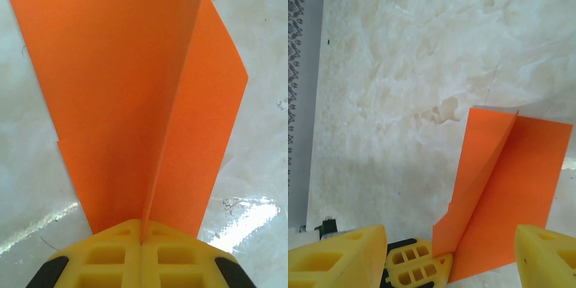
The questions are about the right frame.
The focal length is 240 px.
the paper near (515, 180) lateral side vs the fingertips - right
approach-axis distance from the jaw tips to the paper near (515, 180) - 8.9 cm
